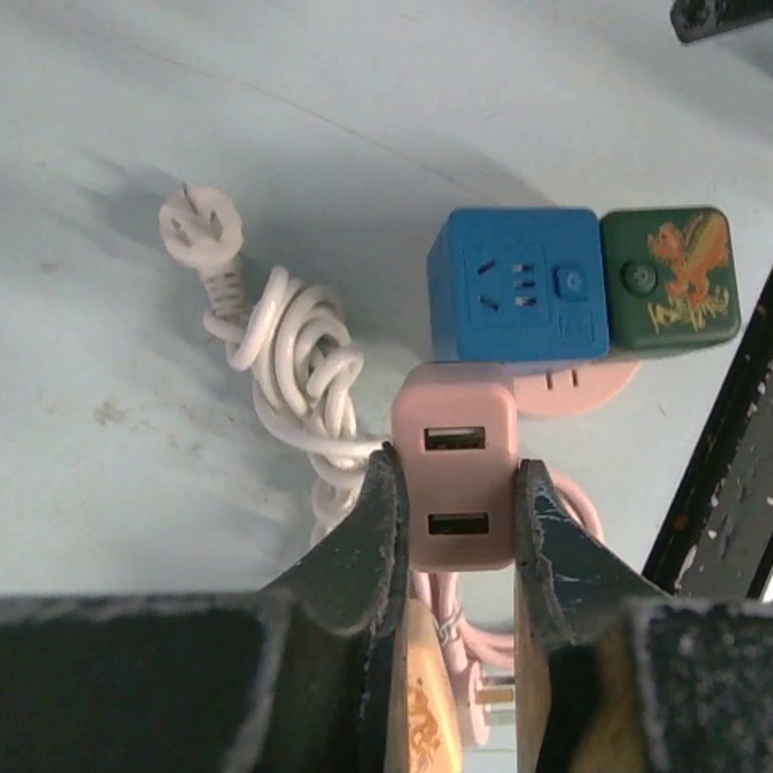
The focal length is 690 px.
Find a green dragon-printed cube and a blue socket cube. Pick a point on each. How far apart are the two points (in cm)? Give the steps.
Green dragon-printed cube: at (665, 245), depth ≈ 27.0 cm
Blue socket cube: at (514, 261), depth ≈ 25.7 cm
Offset across the image ≈ 6.0 cm
Depth offset = 27.0 - 25.7 = 1.3 cm
Straight-line distance = sqrt(offset across the image^2 + depth offset^2) = sqrt(6.0^2 + 1.3^2) = 6.1 cm
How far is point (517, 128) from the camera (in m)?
0.356
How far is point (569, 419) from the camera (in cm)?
35.6
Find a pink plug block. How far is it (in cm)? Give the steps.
Location: (456, 401)
Opposite edges: (452, 362), (459, 570)
Apparent size = sqrt((459 - 452)^2 + (570 - 362)^2) = 208 px
True size ≈ 4.3 cm
Distance from the camera = focal length * true size / apparent size = 690 * 4.3 / 208 = 14.3 cm
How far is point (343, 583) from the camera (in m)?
0.080
